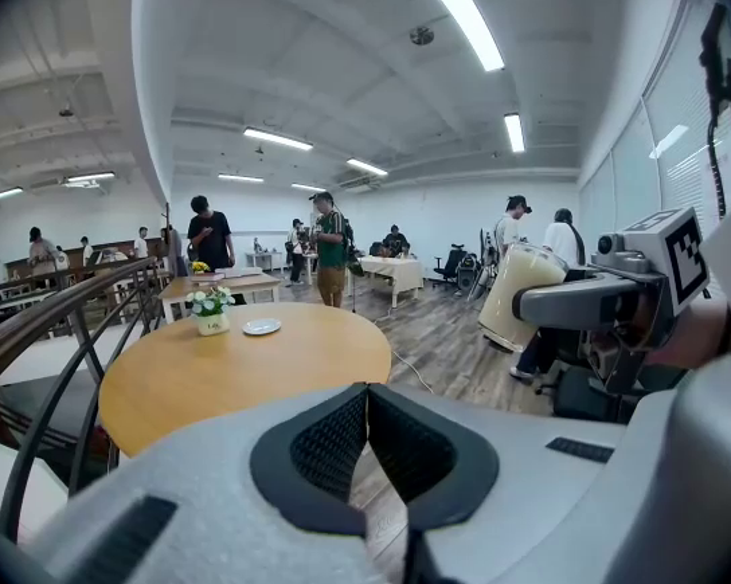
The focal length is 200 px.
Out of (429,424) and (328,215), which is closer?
(429,424)

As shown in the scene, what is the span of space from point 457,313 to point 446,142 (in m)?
4.02

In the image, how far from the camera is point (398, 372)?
65.36 inches

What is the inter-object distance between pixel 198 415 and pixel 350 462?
1.428 ft

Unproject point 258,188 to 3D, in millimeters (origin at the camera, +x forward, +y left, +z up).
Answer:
(5472, 3331, 3212)

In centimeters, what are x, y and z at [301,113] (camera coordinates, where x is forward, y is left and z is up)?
(284.3, 115.6, 322.4)

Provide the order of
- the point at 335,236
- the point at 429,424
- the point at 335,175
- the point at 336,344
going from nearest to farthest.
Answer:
the point at 429,424 < the point at 336,344 < the point at 335,236 < the point at 335,175

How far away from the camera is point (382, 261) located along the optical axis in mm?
3415

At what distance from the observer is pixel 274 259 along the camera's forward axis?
6.18 metres

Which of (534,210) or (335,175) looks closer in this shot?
(534,210)

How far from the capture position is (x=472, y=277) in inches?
150.66

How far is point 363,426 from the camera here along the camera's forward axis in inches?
3.82

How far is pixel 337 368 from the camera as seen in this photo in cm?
52.5

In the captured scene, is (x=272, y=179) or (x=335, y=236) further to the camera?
(x=272, y=179)

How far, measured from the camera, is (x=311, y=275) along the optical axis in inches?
202.94

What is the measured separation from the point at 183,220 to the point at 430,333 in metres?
6.42

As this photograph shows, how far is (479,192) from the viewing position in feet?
13.51

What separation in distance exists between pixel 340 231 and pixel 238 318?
1.59 metres

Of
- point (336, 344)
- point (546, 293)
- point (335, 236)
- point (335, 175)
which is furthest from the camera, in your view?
point (335, 175)

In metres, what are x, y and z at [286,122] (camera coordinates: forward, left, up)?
(3.077, 1.525, 3.271)

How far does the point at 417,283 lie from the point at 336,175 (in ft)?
15.82

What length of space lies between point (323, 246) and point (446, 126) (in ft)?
12.44

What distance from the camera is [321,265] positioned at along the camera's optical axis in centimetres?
227.9
